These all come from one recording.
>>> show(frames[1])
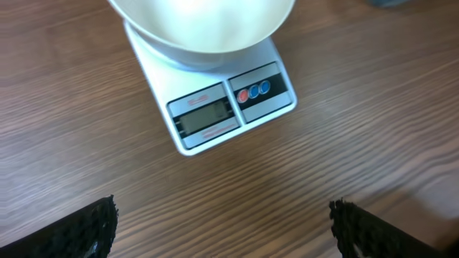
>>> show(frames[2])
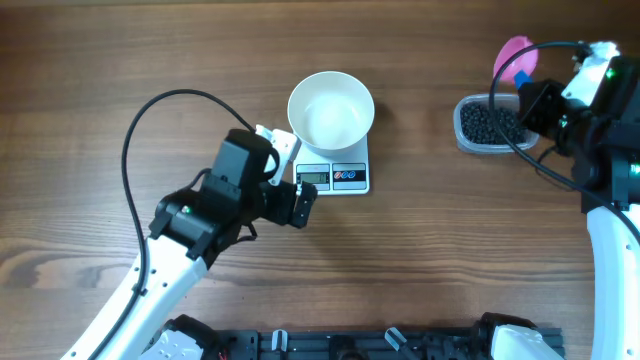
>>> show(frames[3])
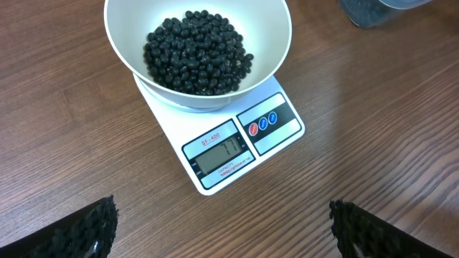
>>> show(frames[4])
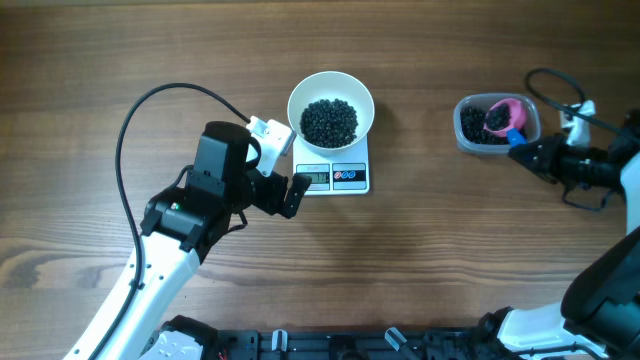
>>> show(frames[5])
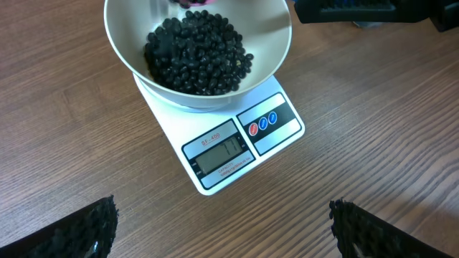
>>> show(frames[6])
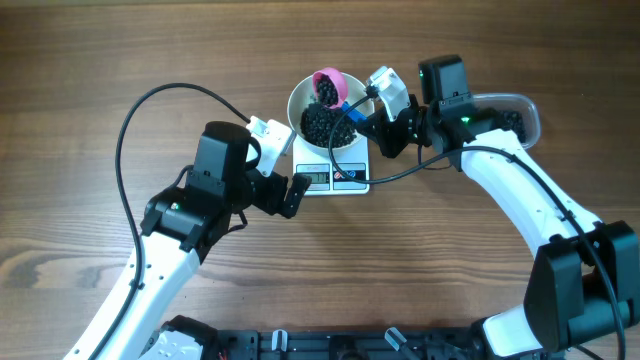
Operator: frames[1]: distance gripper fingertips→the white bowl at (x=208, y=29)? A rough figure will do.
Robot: Distance is 21 cm.
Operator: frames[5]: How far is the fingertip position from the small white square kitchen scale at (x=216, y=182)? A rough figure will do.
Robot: It measures 16 cm.
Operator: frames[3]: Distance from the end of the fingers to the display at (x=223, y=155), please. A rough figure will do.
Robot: Distance is 17 cm.
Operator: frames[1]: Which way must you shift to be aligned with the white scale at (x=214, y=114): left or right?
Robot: Confirmed: left.
